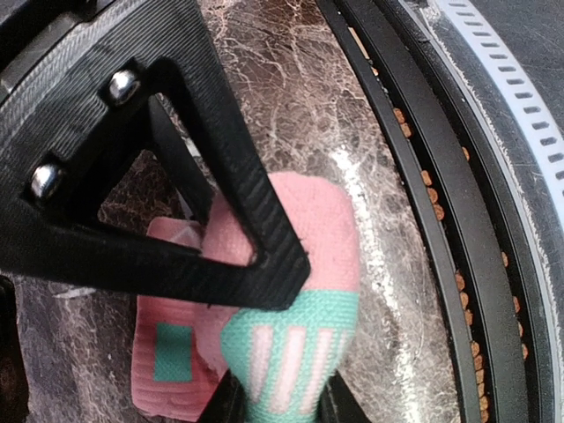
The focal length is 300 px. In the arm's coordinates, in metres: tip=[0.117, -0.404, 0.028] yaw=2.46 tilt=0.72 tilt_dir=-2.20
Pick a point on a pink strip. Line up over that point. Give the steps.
Pink strip: at (293, 356)
Going straight down, the gripper lands at: (281, 370)
Offset right in the picture ≈ 0.004 m
Offset up in the picture ≈ 0.010 m
Picture right, in the arm's axes = (cos(yaw), sin(yaw)) = (cos(2.46), sin(2.46)) = (-0.777, 0.630)
Picture up, in the arm's axes = (-sin(yaw), cos(yaw)) = (-0.630, -0.777)
Move = offset right × picture right + offset up × picture up = 0.004 × (-0.777, 0.630) + 0.010 × (-0.630, -0.777) = (-0.009, -0.005) m
New position = tip + move = (0.117, -0.404) + (-0.009, -0.005) = (0.108, -0.409) m
Distance to move = √((-0.009)² + (-0.005)²) = 0.010 m
Lined up before moving (within 0.02 m)? 0.010 < 0.02, so yes
